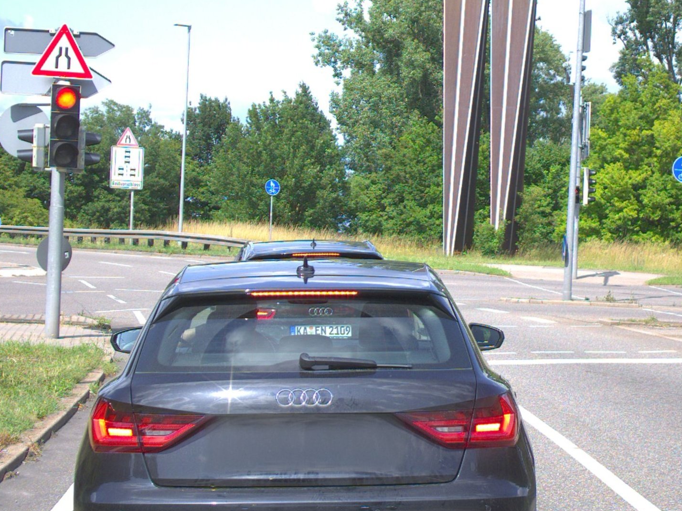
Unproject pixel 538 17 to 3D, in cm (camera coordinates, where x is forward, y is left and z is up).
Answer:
(6357, -770, 921)

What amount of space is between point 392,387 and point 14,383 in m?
9.43

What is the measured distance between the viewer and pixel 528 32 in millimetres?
63761

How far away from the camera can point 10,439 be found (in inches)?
434

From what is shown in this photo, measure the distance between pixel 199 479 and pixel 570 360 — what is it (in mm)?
13646

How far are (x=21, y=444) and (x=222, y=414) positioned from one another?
5782 millimetres

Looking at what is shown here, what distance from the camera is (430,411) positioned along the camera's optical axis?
5875 millimetres

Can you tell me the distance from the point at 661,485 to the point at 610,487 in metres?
0.35

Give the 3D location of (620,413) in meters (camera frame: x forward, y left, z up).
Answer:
(13.95, -2.39, -1.35)

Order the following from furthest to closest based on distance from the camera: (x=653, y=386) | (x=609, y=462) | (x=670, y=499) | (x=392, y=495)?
(x=653, y=386), (x=609, y=462), (x=670, y=499), (x=392, y=495)

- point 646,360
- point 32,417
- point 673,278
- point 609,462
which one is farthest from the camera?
point 673,278

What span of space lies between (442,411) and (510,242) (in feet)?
188

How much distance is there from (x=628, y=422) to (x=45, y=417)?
463 centimetres

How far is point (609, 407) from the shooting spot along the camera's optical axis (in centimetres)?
1412

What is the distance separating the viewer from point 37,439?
11.5 m

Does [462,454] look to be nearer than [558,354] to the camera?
Yes

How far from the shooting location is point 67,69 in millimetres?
22167

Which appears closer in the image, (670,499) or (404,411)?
(404,411)

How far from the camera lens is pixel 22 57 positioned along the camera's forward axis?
22055 mm

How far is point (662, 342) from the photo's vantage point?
73.0 feet

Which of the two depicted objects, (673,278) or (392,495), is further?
(673,278)

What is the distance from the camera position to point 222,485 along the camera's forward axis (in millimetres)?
5763

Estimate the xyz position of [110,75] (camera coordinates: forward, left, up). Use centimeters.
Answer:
(2211, 310, 241)
